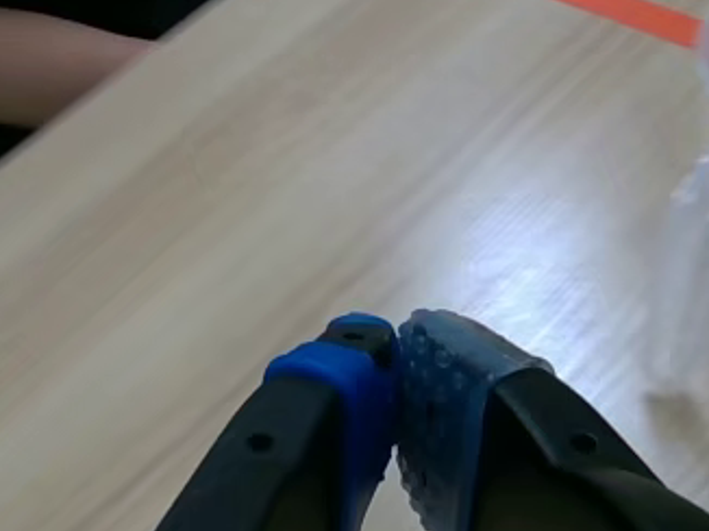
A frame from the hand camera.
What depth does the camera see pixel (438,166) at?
0.399 m.
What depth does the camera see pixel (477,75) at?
0.431 m.
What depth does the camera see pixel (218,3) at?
0.518 m.
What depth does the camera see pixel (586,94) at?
0.407 m.
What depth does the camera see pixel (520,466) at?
0.076 m.
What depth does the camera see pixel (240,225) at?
0.403 m.
